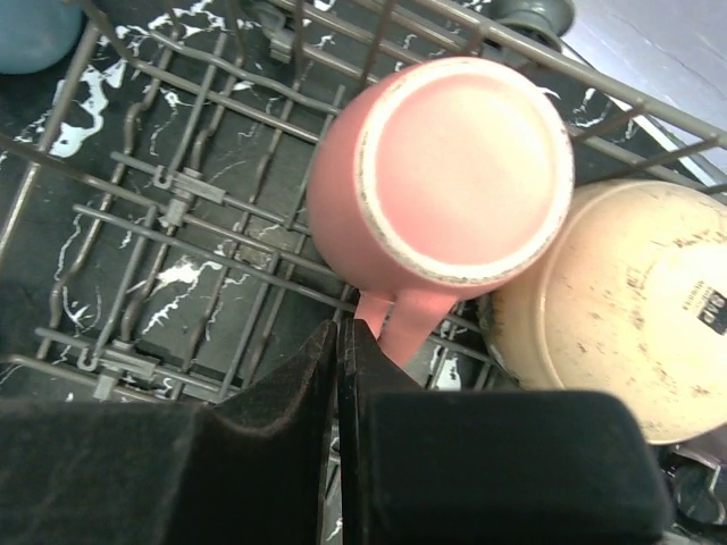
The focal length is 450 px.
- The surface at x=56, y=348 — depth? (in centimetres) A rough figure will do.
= 20
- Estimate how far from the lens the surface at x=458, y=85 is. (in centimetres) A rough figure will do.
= 11
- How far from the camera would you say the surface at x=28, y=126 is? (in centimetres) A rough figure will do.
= 20
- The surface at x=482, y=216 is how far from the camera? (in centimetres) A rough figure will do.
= 11
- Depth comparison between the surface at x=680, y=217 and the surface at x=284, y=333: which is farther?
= surface at x=284, y=333
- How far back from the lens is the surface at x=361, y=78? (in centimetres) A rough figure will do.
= 19
